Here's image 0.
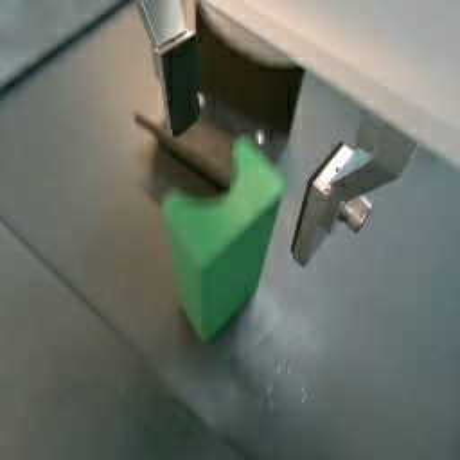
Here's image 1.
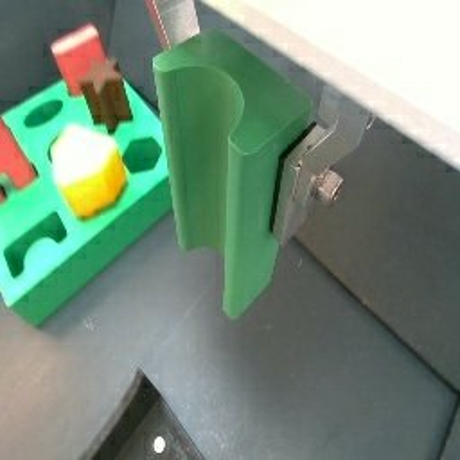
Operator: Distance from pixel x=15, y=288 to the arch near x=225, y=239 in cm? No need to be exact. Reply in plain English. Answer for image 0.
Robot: As the crow flies, the arch near x=225, y=239 to pixel x=15, y=288 is 16cm.
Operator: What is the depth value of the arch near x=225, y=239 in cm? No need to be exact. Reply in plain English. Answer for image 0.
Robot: In camera coordinates, the arch near x=225, y=239 has a depth of 14cm.
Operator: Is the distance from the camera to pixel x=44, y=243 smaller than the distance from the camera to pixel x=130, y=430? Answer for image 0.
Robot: no
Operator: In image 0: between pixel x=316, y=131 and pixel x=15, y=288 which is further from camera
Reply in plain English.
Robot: Checking pixel x=316, y=131 against pixel x=15, y=288, the farther from the camera turns out to be pixel x=316, y=131.
